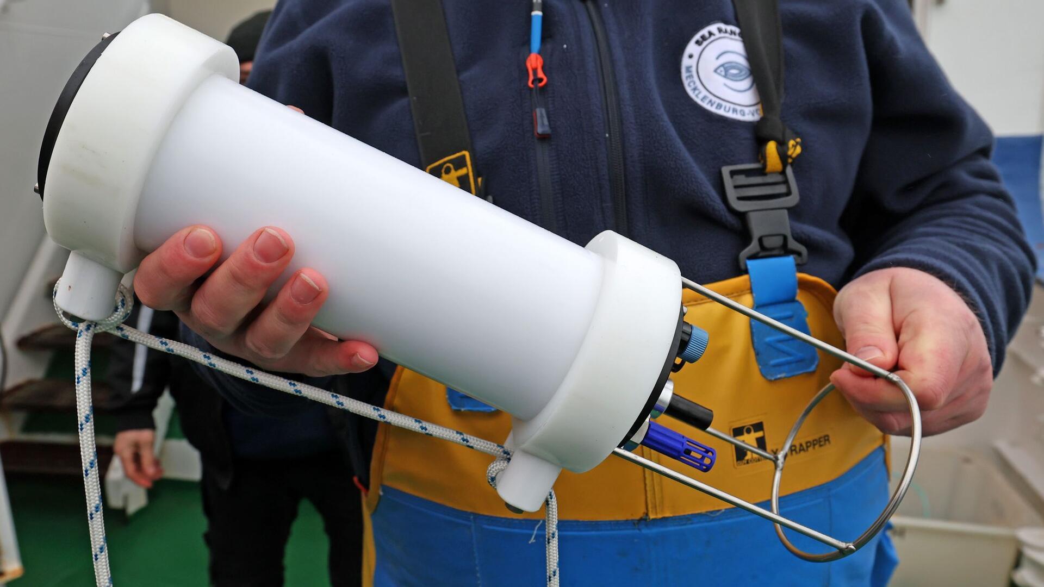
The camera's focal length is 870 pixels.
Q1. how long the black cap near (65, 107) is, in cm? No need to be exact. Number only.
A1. 8

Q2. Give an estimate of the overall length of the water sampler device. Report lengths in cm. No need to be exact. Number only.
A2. 45

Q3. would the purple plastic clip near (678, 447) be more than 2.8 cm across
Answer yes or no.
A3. No.

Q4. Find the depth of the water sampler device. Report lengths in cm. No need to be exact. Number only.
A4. 43

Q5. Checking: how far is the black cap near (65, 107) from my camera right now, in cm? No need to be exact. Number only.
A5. 40

